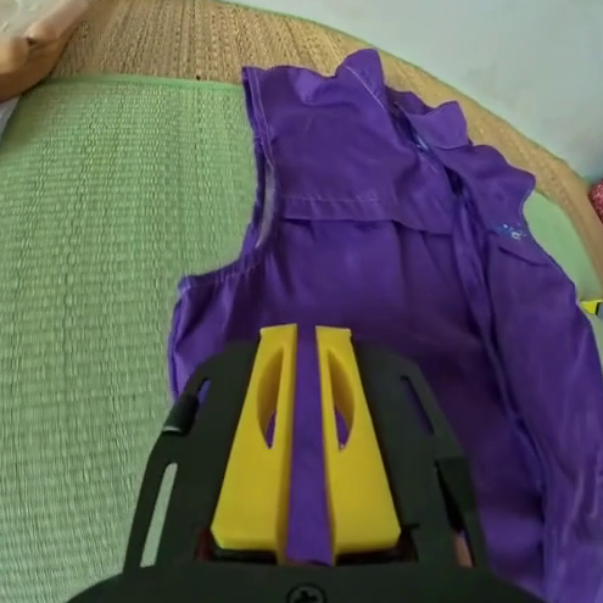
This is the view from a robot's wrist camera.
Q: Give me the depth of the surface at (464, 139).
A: From the lens, the surface at (464, 139) is about 447 mm away.
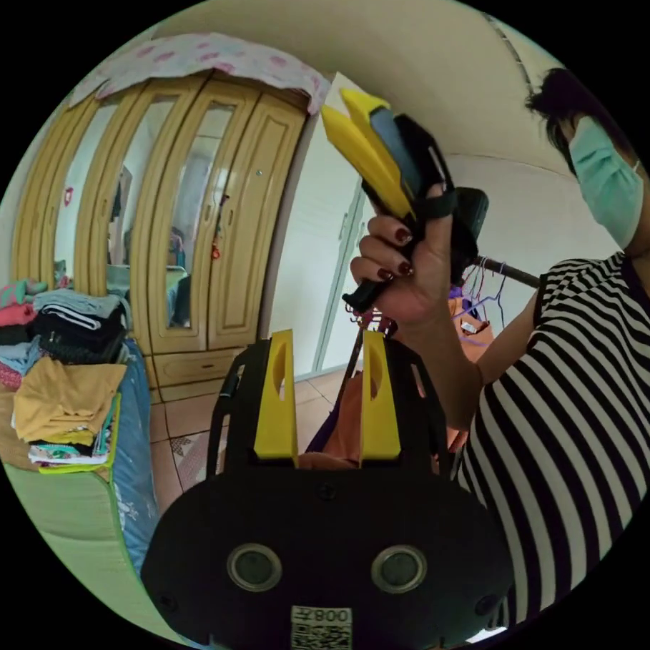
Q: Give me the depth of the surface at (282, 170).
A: From the lens, the surface at (282, 170) is about 1152 mm away.
